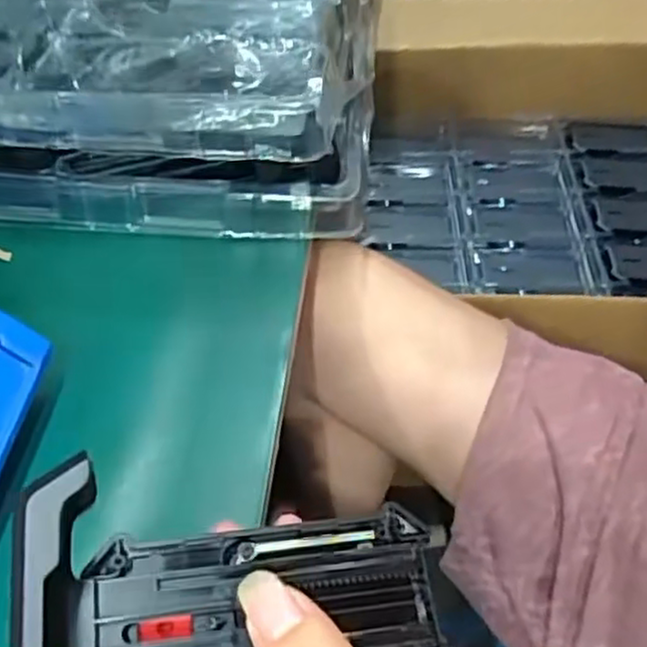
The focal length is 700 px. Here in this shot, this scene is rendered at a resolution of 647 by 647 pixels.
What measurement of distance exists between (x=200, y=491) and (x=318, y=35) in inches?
10.48

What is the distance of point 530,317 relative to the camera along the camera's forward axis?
62.6cm

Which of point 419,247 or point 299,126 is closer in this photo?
point 299,126

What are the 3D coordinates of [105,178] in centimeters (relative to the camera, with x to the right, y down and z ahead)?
(-12.7, -8.4, 39.8)

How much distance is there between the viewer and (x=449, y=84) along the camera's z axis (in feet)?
2.892

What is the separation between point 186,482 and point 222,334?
0.082 m

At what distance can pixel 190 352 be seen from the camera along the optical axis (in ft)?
1.198

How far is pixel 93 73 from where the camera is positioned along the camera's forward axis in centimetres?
41.6

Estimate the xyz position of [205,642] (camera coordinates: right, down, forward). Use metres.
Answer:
(-0.034, 0.092, 0.202)

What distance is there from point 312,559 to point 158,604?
0.048m

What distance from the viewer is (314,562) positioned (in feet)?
0.713

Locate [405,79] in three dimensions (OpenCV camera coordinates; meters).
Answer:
(0.097, -0.294, 0.849)

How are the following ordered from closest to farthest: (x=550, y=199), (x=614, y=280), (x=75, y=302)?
(x=75, y=302) < (x=614, y=280) < (x=550, y=199)

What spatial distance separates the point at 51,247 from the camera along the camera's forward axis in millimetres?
412

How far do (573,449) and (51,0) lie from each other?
0.417 metres

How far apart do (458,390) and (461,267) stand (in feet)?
1.172

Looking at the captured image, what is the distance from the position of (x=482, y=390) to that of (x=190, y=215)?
0.210 metres

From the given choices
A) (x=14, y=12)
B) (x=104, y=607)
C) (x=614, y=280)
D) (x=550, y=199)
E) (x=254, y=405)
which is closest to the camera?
(x=104, y=607)

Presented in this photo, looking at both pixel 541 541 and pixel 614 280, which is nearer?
pixel 541 541

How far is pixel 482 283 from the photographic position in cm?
74.0

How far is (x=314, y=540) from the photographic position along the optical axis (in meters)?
0.221

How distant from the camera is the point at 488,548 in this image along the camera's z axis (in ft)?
1.628

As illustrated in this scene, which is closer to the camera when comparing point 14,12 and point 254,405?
point 254,405
